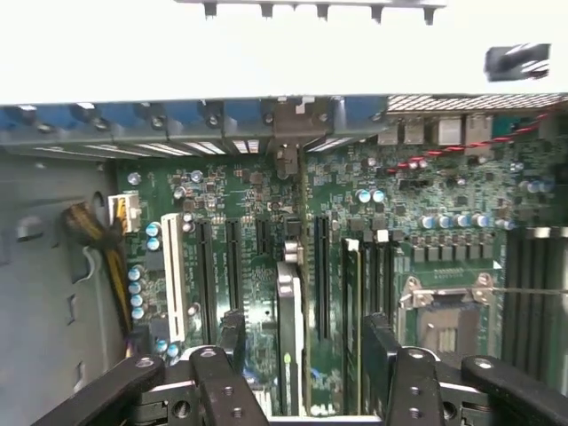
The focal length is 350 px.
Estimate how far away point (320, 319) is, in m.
0.25
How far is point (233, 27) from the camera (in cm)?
8.7
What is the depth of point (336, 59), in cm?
9.0
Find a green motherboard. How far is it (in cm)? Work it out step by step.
Pixel: (393, 230)
Edges: (138, 296), (504, 262)
Apparent size = √((504 − 138)² + (296 − 262)²) = 368 px
True size ≈ 26.8 cm
Depth = focal length × true size ÷ apparent size = 350 × 26.8 ÷ 368 = 25.5 cm
